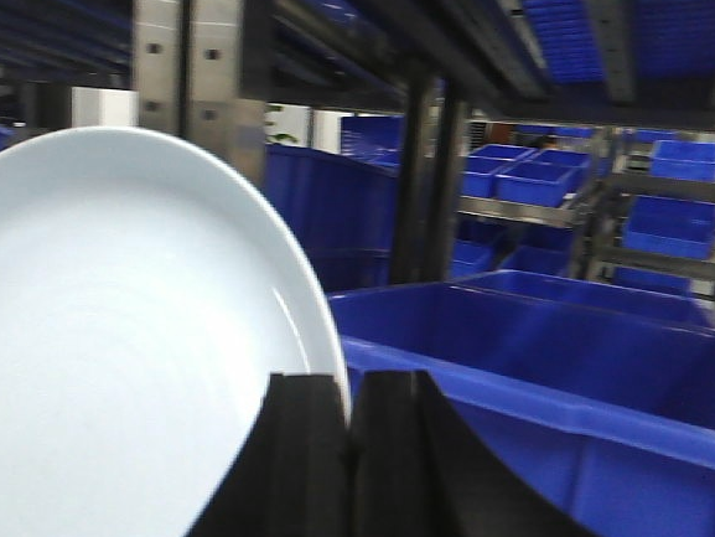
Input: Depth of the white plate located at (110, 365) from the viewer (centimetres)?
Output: 20 cm
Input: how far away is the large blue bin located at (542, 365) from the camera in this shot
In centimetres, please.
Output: 75 cm
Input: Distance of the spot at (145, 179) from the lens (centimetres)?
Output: 20 cm
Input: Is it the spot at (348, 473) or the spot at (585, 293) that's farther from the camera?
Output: the spot at (585, 293)
